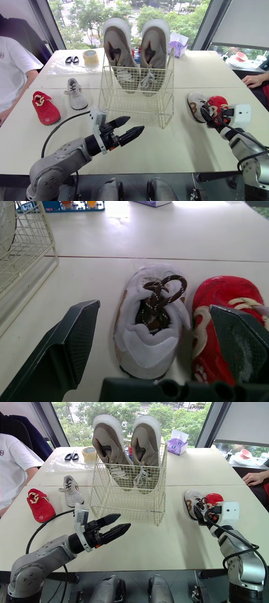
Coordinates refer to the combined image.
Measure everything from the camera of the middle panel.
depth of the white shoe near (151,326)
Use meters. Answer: 0.137 m
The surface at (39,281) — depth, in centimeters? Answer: 24.7 cm
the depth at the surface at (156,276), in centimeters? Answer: 20.0 cm
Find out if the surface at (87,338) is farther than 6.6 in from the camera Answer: no
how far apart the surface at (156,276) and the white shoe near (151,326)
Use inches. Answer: 3.3 in
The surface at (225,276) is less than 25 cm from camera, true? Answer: yes
